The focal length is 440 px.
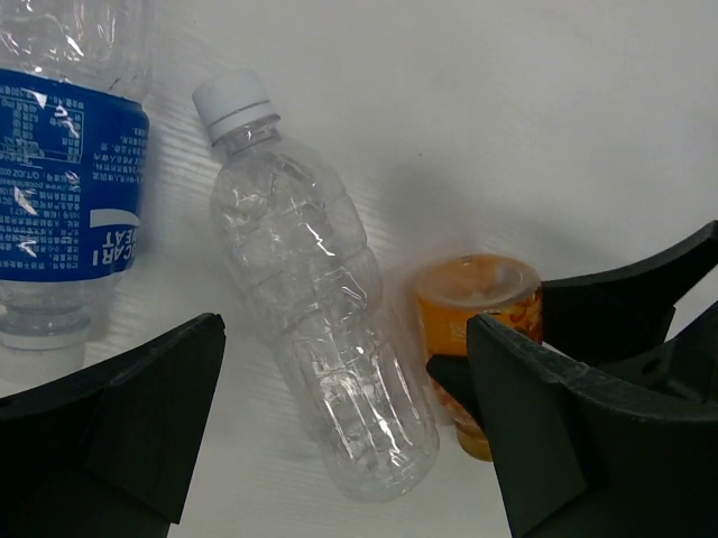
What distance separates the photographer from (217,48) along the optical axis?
0.212m

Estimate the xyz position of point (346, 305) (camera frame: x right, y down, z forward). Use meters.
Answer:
(-0.008, 0.015, 0.227)

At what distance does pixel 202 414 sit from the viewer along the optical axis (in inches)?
5.24

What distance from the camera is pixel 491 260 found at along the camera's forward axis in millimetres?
245

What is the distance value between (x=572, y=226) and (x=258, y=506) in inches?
10.53

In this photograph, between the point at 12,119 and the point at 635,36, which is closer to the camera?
the point at 12,119

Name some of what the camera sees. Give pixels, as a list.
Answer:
- clear bottle (314, 325)

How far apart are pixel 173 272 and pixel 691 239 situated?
0.242 m

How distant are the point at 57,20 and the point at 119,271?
0.294 ft

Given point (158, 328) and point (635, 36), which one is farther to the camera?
point (635, 36)

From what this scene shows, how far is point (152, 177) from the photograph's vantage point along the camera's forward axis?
209 millimetres

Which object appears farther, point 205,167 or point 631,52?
point 631,52

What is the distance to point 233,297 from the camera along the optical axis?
0.755ft

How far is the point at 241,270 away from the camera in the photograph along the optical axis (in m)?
0.229

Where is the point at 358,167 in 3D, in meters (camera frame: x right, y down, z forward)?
(-0.002, -0.060, 0.243)

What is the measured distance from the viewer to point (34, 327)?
6.54 inches

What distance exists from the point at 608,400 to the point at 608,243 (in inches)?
10.87

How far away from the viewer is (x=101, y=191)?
156mm
